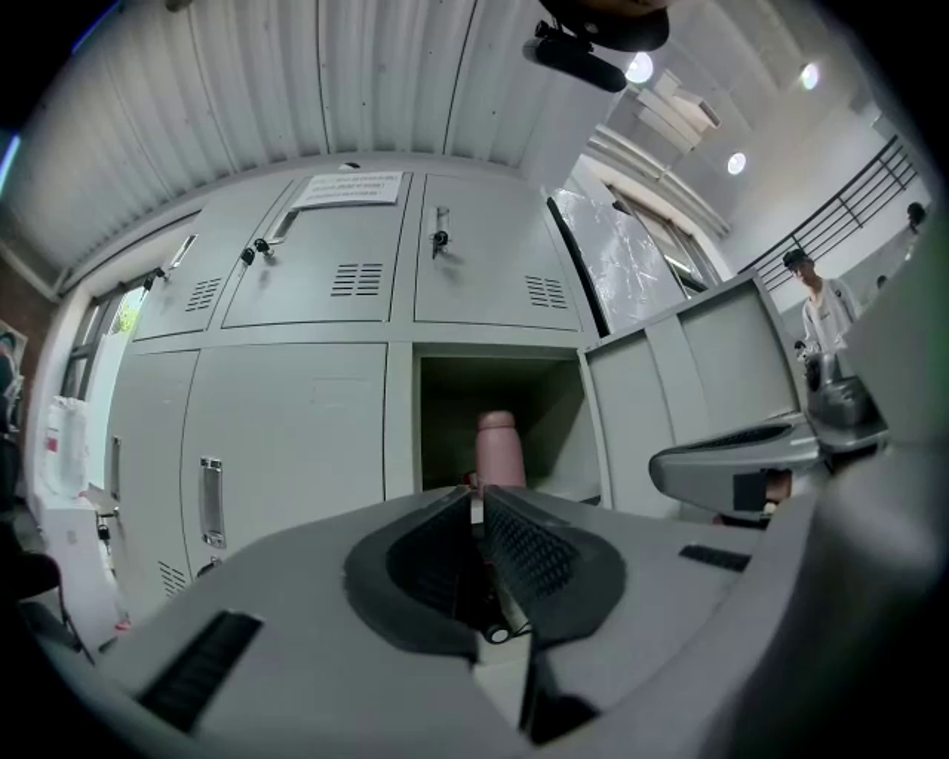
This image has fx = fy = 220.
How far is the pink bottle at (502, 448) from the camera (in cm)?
35.0
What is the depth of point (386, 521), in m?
0.070
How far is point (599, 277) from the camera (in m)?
0.435
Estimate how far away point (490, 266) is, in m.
0.336
